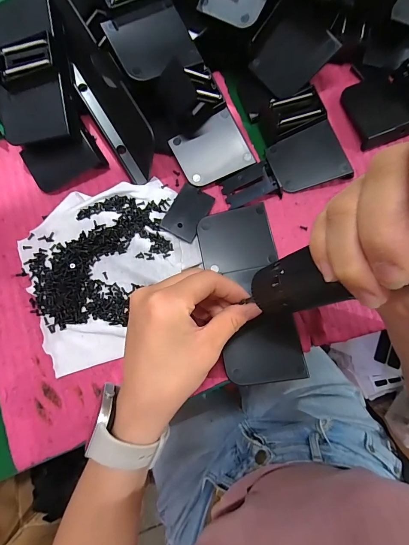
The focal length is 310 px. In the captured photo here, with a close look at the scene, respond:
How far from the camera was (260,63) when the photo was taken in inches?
13.10

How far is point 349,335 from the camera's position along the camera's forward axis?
29.0 cm

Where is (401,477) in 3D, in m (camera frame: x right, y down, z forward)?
(0.241, 0.250, 0.384)

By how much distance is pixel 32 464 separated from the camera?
283 mm

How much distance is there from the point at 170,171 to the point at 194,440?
0.402 meters

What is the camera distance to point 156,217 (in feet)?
1.061

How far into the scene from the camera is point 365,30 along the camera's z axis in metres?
0.336

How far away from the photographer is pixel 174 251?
31.8 centimetres

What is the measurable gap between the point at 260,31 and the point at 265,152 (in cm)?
11.5

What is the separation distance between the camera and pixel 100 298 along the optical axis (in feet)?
1.005

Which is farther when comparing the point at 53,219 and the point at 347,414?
the point at 347,414

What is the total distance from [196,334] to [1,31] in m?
0.365

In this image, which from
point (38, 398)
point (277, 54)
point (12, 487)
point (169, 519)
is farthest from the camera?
point (12, 487)

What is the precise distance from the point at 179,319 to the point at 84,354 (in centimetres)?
14.7

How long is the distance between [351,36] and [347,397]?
486 millimetres

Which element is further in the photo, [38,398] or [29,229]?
[29,229]

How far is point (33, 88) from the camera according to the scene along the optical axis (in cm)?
31.7

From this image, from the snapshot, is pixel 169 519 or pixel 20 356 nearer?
pixel 20 356

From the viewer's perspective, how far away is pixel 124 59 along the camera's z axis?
278 millimetres

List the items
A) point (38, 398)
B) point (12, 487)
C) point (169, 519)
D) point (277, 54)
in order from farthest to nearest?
point (12, 487)
point (169, 519)
point (277, 54)
point (38, 398)

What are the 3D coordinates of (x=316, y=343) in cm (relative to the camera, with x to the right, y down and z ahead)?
(10.5, 6.7, 29.7)

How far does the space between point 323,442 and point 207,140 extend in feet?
1.290

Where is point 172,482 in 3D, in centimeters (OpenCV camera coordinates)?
(-4.9, 32.2, 48.1)
